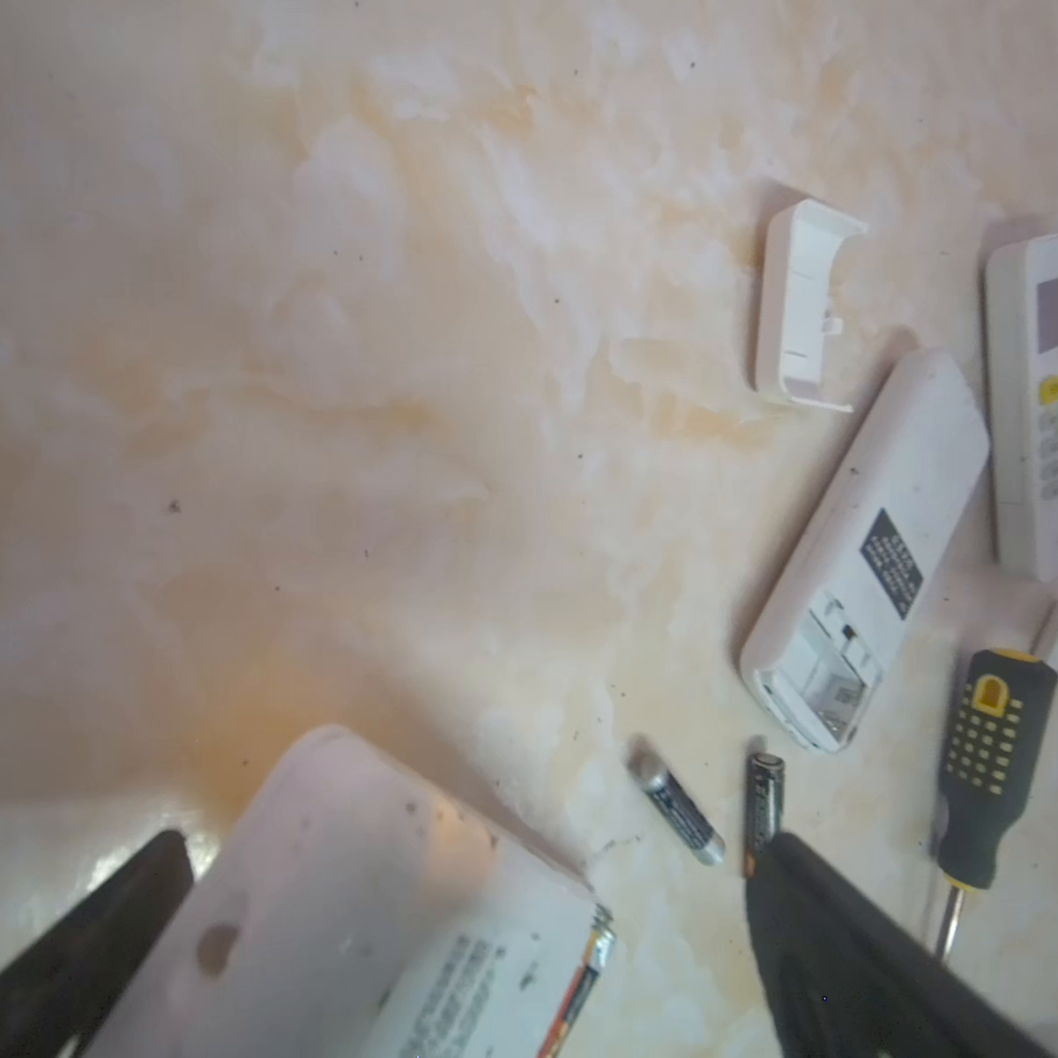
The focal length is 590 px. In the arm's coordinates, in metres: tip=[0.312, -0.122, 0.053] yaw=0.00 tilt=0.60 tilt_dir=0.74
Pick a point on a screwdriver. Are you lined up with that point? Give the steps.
Screwdriver: at (1000, 714)
Going straight down, the gripper lands at: (369, 750)
Gap right in the image ≈ 0.256 m
Gap up in the image ≈ -0.030 m (measured in the arm's xy plane; from this camera angle, the point appears above the landing spot)
Image right, in the arm's axes = (cos(yaw), sin(yaw)) = (cos(0.00), sin(0.00)) = (1.000, 0.000)
Image up, in the arm's axes = (-sin(yaw), cos(yaw)) = (0.000, 1.000)
Move = gap right * image right + gap up * image up = 0.256 * (1.000, 0.000) + (-0.030) * (0.000, 1.000) = (0.256, -0.030) m
Goal = tip + move = (0.312, -0.122) + (0.256, -0.030) = (0.568, -0.152) m
Length of the move = sqrt(0.256^2 + (-0.030)^2) = 0.258 m
Lined up (within 0.02 m)? 0.258 >= 0.02, so no
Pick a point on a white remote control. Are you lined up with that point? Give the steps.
White remote control: at (1035, 273)
Going straight down, the gripper lands at: (369, 750)
Gap right in the image ≈ 0.261 m
Gap up in the image ≈ 0.131 m
Image right, in the arm's axes = (cos(yaw), sin(yaw)) = (cos(0.00), sin(0.00)) = (1.000, 0.000)
Image up, in the arm's axes = (-sin(yaw), cos(yaw)) = (0.000, 1.000)
Move = gap right * image right + gap up * image up = 0.261 * (1.000, 0.000) + 0.131 * (0.000, 1.000) = (0.261, 0.131) m
Goal = tip + move = (0.312, -0.122) + (0.261, 0.131) = (0.573, 0.009) m
Length of the move = sqrt(0.261^2 + 0.131^2) = 0.292 m
Lined up (within 0.02 m)? 0.292 >= 0.02, so no
